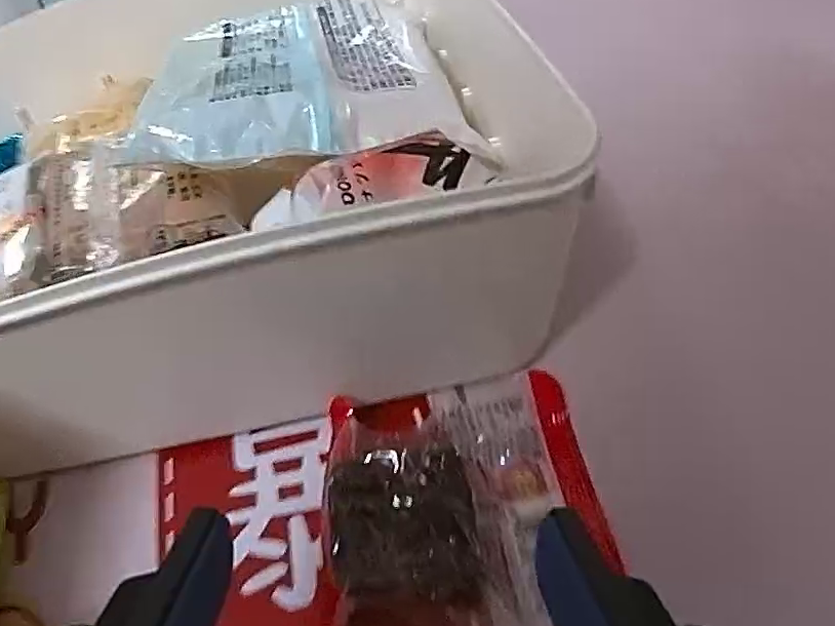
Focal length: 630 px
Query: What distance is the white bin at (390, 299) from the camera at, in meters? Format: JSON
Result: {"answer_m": 0.15}
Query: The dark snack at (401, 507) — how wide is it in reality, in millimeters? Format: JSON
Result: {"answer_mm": 39}
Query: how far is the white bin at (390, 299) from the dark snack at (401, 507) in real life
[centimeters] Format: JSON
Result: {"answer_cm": 6}
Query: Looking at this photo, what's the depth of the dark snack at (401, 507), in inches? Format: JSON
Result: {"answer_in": 6}
